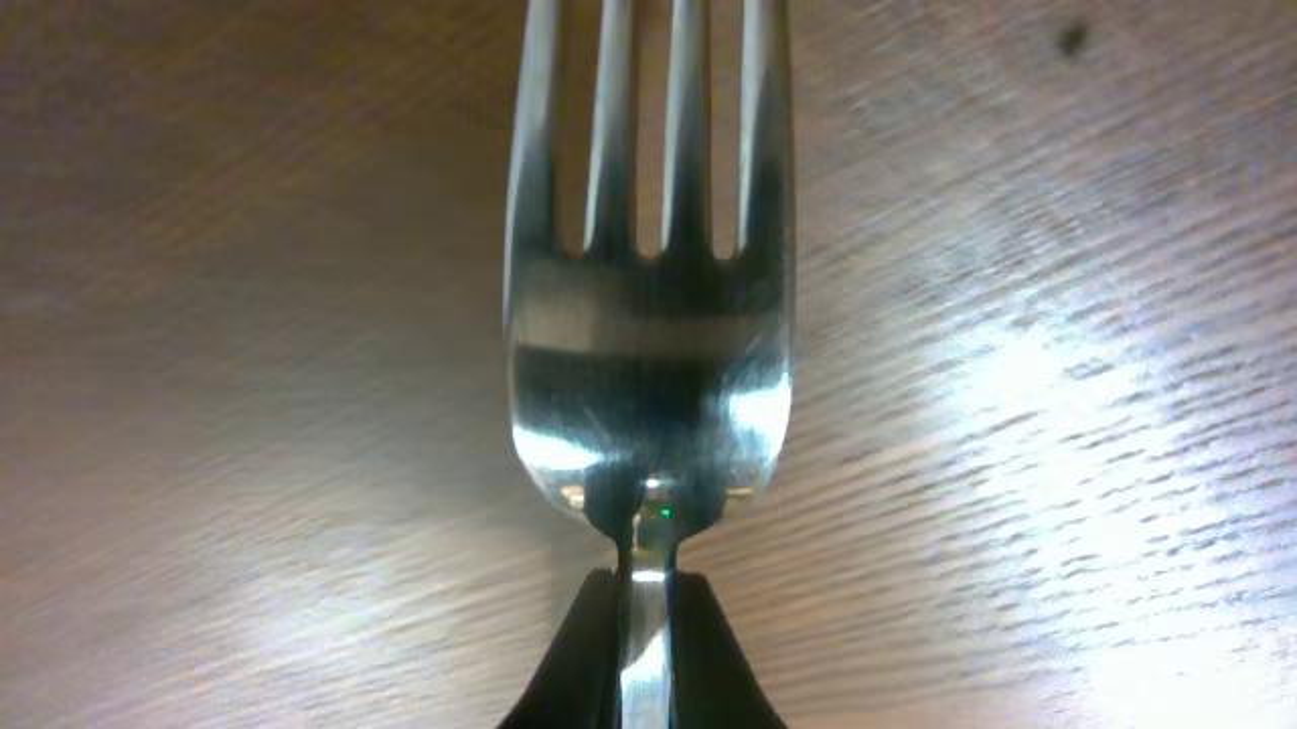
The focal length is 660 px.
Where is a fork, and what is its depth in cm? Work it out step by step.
Position in the image: (645, 335)
Opposite edges: (509, 364), (791, 364)
Size in pixels = 791 − 509 = 282 px
Physical size ≈ 2.9 cm
Depth = focal length × physical size / size in pixels = 660 × 2.9 / 282 = 6.8 cm
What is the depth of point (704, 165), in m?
0.061
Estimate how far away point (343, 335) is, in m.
0.086
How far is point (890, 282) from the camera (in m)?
0.078
